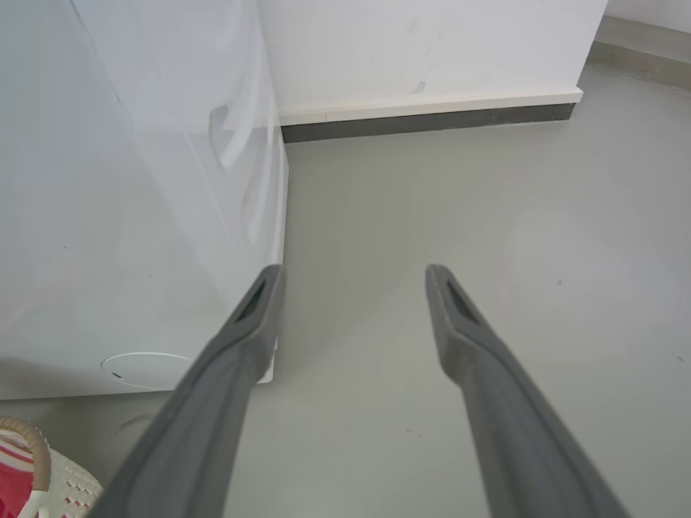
From this vantage point, how far off is the surface at 490,26, in millimetres?
Answer:
673 millimetres
What's the camera's distance to the surface at 301,446, in millimetres?
Answer:
425 millimetres
camera to the surface at 342,170 longer than camera to the surface at 285,457? (yes/no)
Answer:
yes
From the camera, how far is the surface at 362,28, in millimetres?
Answer:
673 millimetres
For this image, is the camera closer to the surface at 135,401 or not, when compared with the surface at 304,160? (yes/no)
Answer:
yes
Estimate how far the surface at 304,160 lies from the surface at 285,457 in the physical scene. Give it in millimetres.
Answer:
604 millimetres
Determine the distance from the surface at 135,401 to the surface at 490,26. Give it in millimetres.
Answer:
873 millimetres
